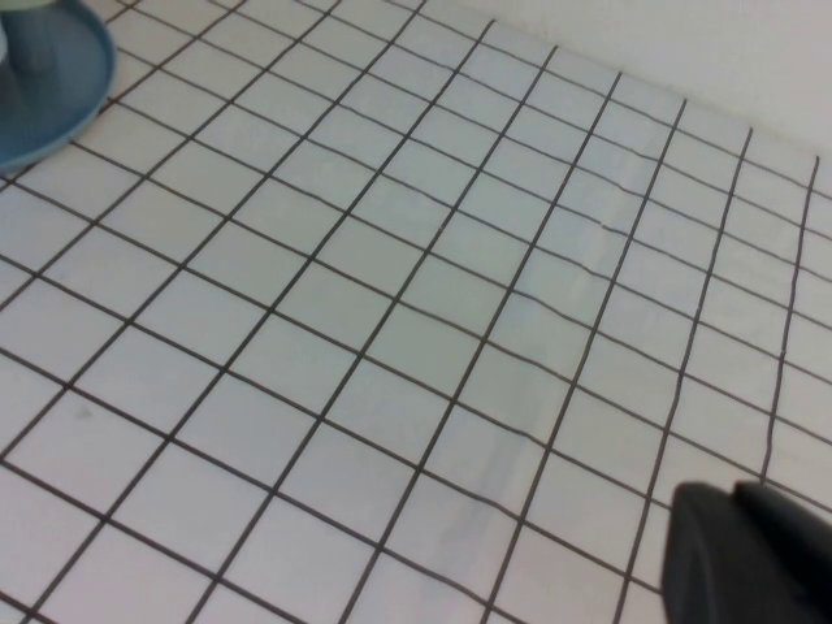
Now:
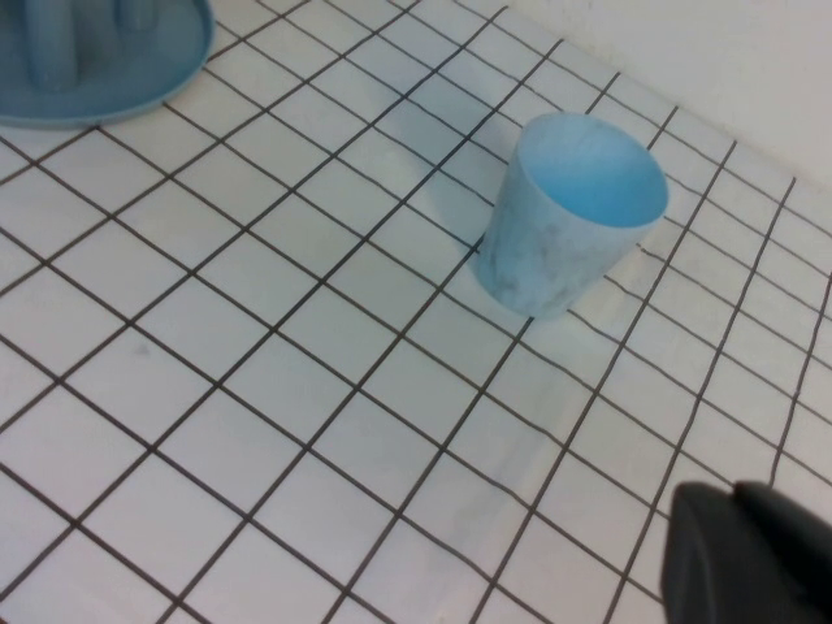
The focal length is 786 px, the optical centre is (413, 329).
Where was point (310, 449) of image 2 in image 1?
[276, 492]
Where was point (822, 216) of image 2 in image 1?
[784, 164]
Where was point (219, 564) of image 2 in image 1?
out of view
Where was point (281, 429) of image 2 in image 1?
[243, 476]
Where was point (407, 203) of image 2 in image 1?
[351, 213]
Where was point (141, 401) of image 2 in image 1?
[88, 468]
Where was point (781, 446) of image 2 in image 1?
[774, 411]
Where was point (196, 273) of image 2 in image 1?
[134, 322]
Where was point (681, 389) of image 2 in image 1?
[662, 367]
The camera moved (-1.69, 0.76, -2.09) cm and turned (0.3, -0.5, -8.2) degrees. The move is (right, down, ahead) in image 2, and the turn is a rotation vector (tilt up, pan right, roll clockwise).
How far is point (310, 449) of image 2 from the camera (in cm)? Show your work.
Match in image 1: (276, 492)
Lens distortion: small
Without the rotation = (276, 492) rotated by (-0.3, 0.5, 8.2) degrees = (261, 475)
Disparity in x = 261 - 310 = -49 px
Pixels from centre = 261 - 413 = -152 px
Depth = (focal length × move right - pixels from centre × move ahead) / disparity = (786 × (-1.69) - (-152) × (-2.09)) / (-49) = (-1328.34 - 317.68) / (-49) = -1646.02 / (-49) = 33.6 cm
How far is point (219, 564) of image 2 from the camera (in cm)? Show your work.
Match in image 1: out of view, so can't triangulate
Estimated depth ≈ 30.8 cm
